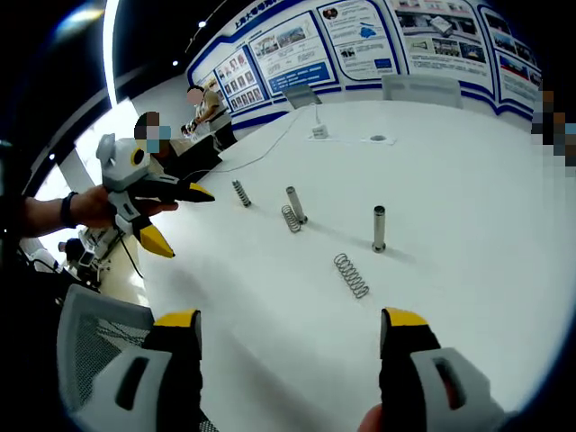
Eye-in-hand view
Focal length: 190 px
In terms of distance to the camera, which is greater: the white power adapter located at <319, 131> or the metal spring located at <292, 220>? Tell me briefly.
The white power adapter lies farther out.
